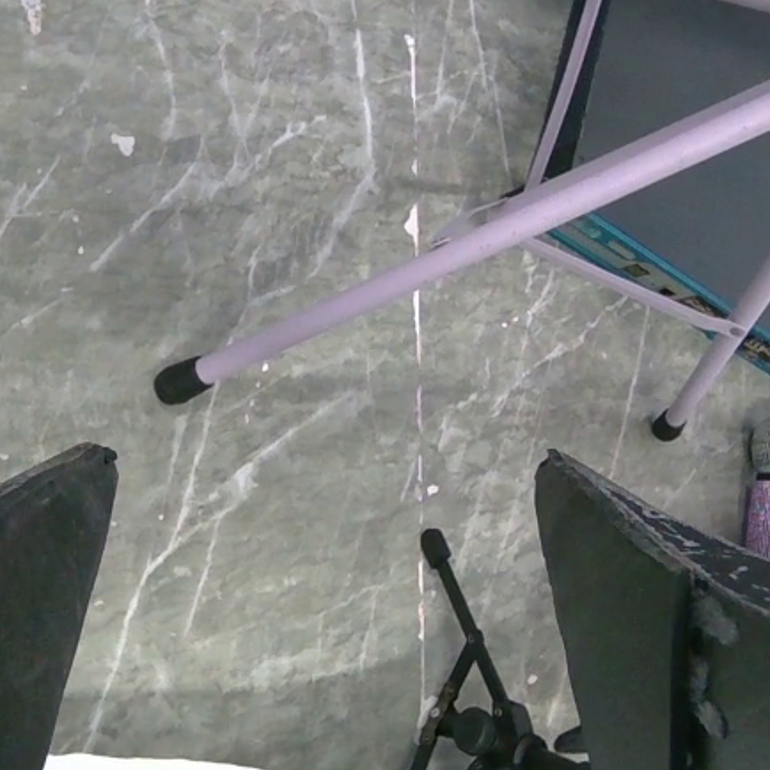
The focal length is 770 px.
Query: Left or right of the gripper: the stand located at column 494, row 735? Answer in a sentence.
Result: Relative to my fingers, the stand located at column 494, row 735 is on my right.
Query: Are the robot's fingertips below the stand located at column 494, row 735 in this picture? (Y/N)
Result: N.
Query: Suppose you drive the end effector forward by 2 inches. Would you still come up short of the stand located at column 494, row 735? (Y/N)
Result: N
